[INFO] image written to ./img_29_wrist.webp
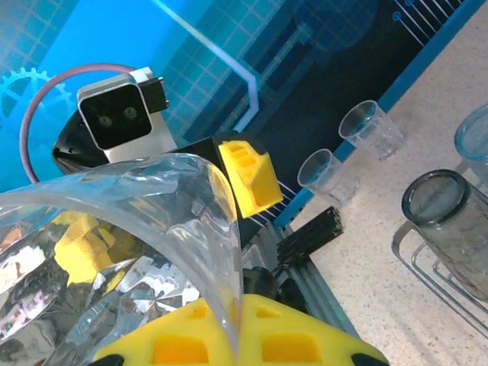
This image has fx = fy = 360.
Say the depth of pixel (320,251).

67.7 cm

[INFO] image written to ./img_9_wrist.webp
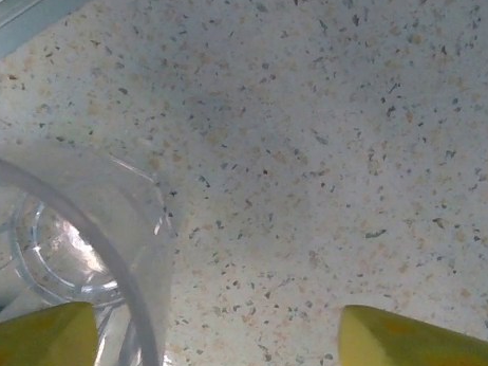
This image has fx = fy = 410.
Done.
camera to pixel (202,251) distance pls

16.2 cm

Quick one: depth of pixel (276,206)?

16.1 cm

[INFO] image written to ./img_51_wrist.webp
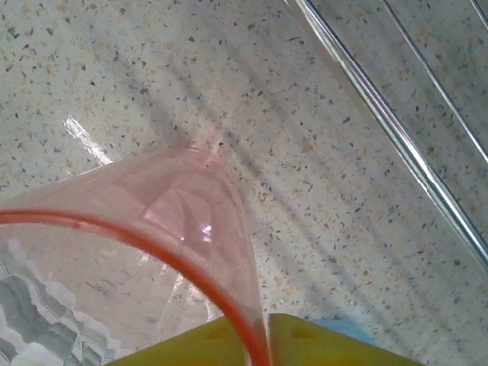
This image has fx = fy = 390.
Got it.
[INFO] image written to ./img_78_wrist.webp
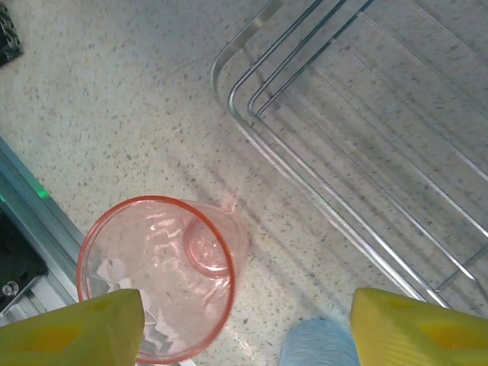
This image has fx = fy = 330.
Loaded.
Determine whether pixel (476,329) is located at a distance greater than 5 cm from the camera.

yep

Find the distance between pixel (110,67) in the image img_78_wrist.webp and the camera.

32.2 cm

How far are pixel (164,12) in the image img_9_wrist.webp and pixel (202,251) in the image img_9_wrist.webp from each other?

9.1 cm

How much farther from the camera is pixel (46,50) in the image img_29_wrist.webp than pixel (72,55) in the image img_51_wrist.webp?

47.0 cm

